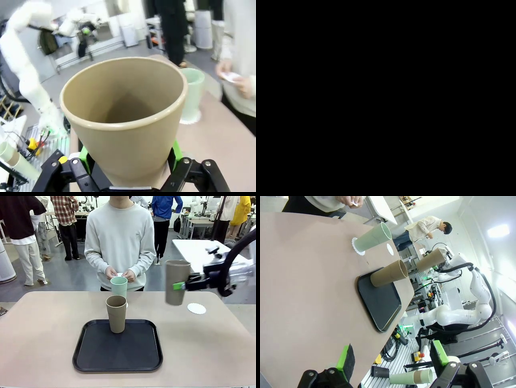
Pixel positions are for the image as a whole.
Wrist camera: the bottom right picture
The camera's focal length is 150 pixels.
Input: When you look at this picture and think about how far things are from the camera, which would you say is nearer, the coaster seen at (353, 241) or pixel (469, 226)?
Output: The coaster seen at (353, 241).
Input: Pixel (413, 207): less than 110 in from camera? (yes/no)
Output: No.
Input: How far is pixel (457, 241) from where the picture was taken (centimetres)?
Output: Roughly 475 cm.
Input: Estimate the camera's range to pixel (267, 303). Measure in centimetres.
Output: Roughly 24 cm.
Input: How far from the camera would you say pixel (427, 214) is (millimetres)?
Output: Roughly 3766 mm.
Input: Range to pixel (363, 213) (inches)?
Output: Roughly 120 in.
